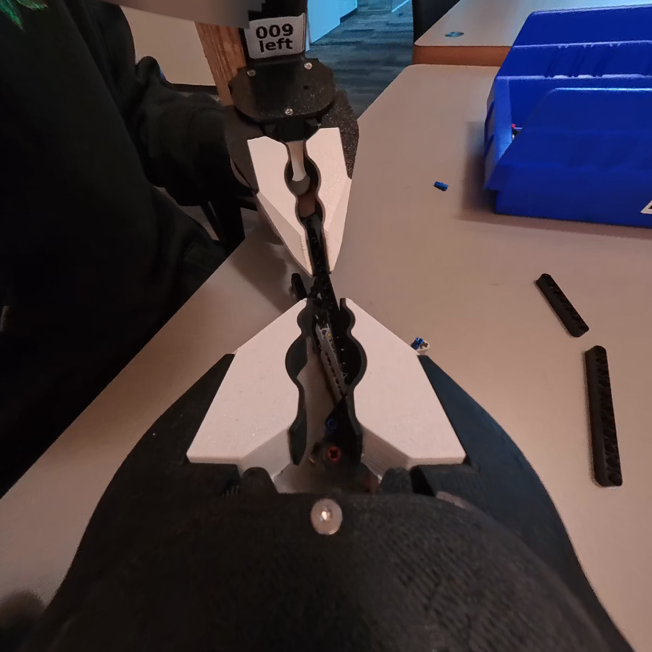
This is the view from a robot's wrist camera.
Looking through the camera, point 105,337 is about 22.5 cm away.
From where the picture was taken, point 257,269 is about 26.4 cm away.
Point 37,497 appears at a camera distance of 17.0 cm.
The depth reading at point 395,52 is 288.0 cm.
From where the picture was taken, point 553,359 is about 18.8 cm away.
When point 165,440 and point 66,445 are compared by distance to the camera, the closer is point 165,440.
